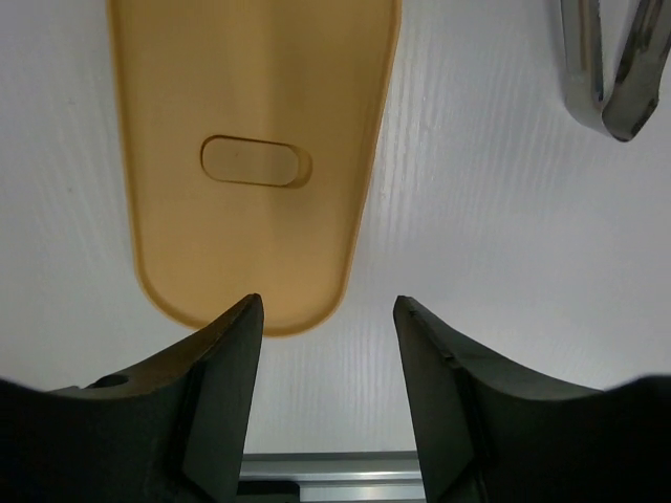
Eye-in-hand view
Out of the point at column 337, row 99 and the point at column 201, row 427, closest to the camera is the point at column 201, row 427.
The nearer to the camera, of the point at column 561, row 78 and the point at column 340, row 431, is the point at column 561, row 78.
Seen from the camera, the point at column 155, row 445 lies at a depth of 6.1 cm.
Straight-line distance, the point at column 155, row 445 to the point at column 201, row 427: 2.2 cm.
